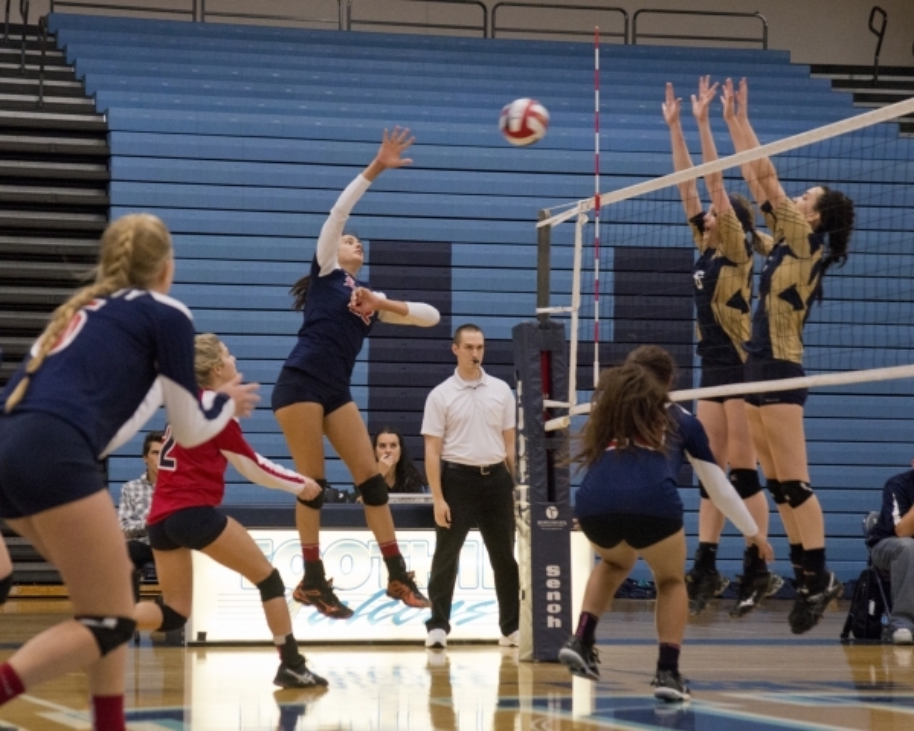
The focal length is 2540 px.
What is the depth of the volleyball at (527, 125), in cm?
1435.8
